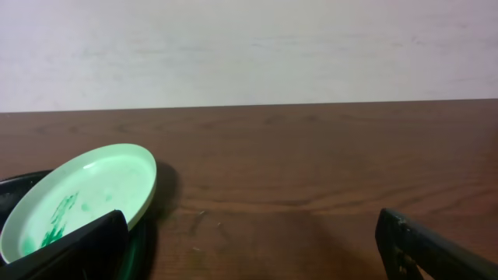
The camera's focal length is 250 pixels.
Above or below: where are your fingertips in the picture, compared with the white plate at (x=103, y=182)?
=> The fingertips appear below the white plate at (x=103, y=182) in the picture.
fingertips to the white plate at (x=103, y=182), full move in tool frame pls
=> It's 0.203 meters to the left, 0.131 meters down and 0.222 meters forward.
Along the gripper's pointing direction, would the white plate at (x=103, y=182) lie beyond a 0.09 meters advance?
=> yes
